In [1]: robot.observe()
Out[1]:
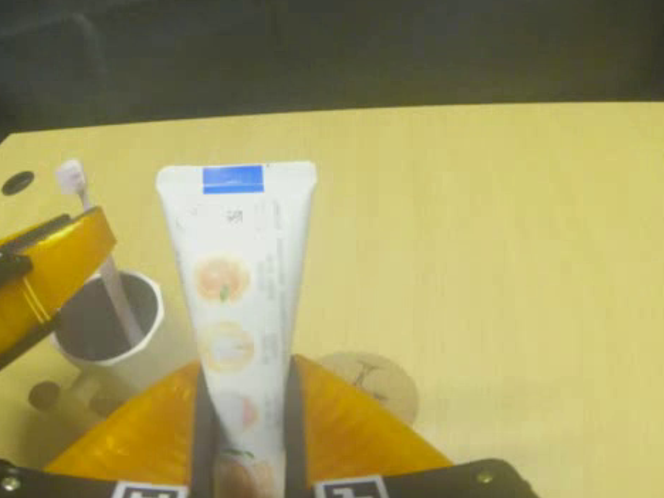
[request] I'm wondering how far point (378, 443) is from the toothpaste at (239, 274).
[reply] Somewhere around 0.058 metres.
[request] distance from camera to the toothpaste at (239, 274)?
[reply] 0.104 metres.
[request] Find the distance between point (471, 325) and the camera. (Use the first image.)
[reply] The depth is 0.320 metres.
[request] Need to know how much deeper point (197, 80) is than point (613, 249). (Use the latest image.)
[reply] Estimated 0.257 metres.
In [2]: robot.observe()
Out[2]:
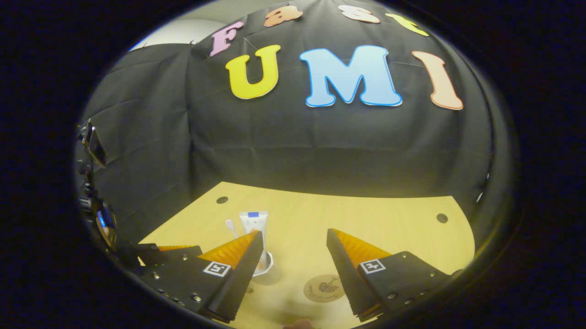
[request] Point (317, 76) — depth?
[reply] About 0.447 metres.
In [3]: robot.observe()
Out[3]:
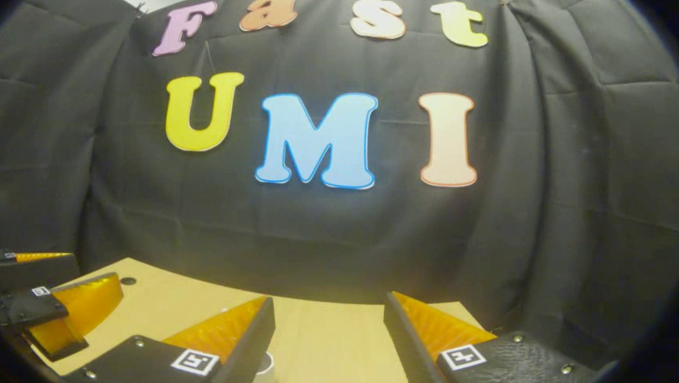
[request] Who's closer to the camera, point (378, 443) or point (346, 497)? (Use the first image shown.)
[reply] Going with point (346, 497).
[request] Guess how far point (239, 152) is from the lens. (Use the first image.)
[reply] 0.515 metres from the camera.
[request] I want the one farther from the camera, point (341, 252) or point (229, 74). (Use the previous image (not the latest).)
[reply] Farther: point (229, 74)
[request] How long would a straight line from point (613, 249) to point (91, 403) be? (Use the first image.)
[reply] My estimate is 0.436 metres.
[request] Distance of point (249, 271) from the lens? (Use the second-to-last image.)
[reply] About 0.088 metres.
